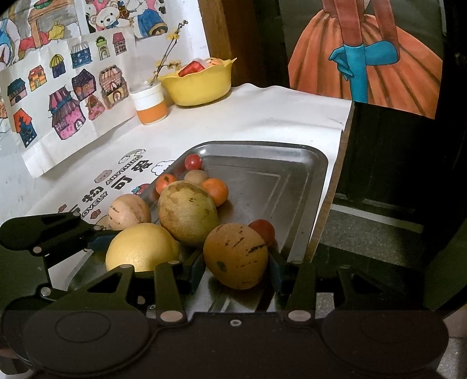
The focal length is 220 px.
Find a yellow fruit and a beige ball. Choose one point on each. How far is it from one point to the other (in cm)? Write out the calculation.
Yellow fruit: pixel (234, 250), depth ≈ 12.3 cm
Beige ball: pixel (128, 209), depth ≈ 19.2 cm
Gap across the image ≈ 10.3 cm
Depth gap = 19.2 − 12.3 = 6.9 cm
Distance = √(gap across the image² + depth gap²) = √(10.3² + 6.9²) = 12.4 cm
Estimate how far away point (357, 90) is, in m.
0.62
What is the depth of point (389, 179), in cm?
77.7
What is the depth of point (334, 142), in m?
0.29
